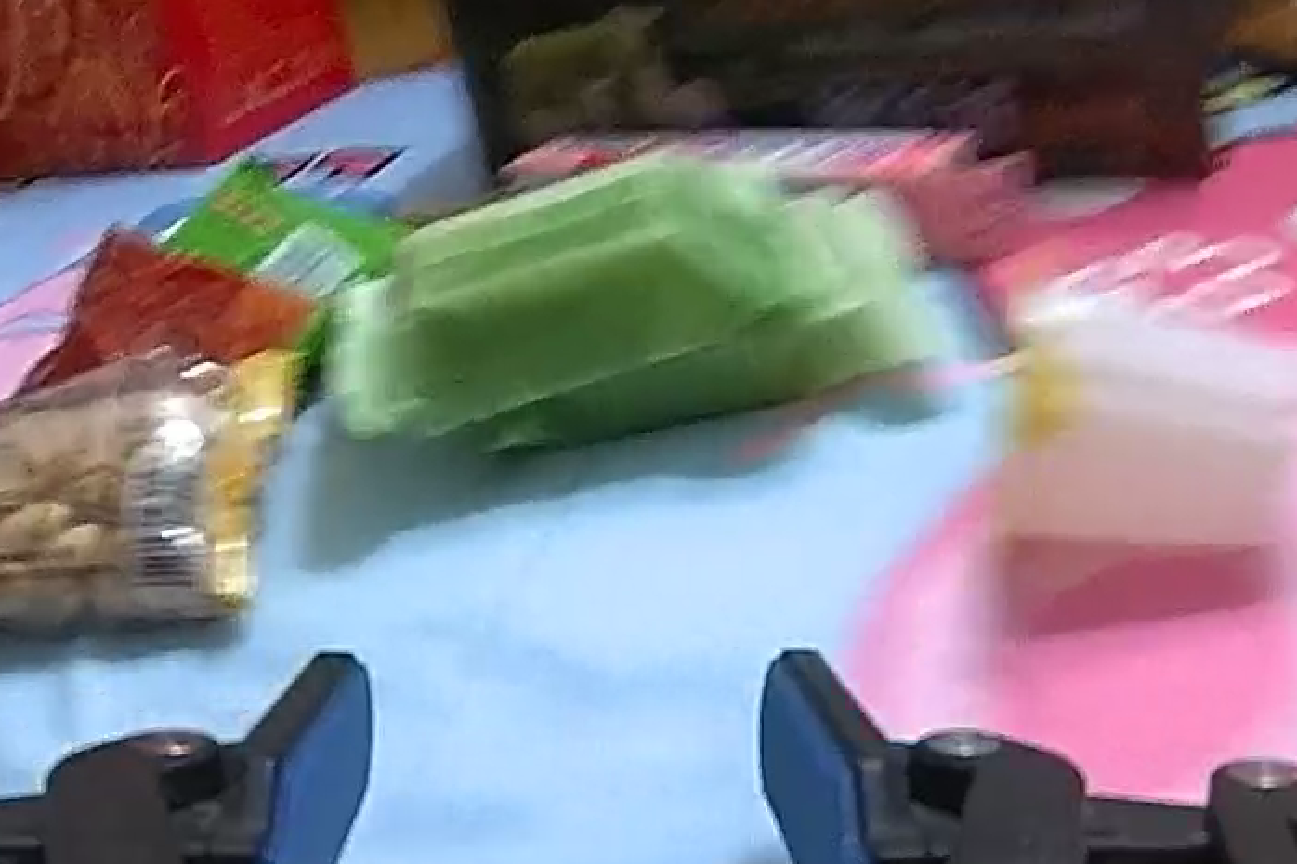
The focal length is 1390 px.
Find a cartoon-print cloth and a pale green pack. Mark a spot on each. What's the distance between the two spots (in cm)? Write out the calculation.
Cartoon-print cloth: at (595, 578), depth ~ 22.1 cm
Pale green pack: at (632, 318), depth ~ 24.0 cm
Offset in the image plane ~ 4.3 cm
Depth offset = 24.0 - 22.1 = 1.9 cm
Total distance = sqrt(offset in the image plane**2 + depth offset**2) = sqrt(4.3**2 + 1.9**2) = 4.7 cm
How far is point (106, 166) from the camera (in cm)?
55.9
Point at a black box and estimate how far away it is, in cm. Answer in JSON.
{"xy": [837, 2], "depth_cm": 32.6}
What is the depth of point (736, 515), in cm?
22.7
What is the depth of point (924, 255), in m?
0.29
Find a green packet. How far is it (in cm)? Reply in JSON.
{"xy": [279, 235], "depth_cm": 31.3}
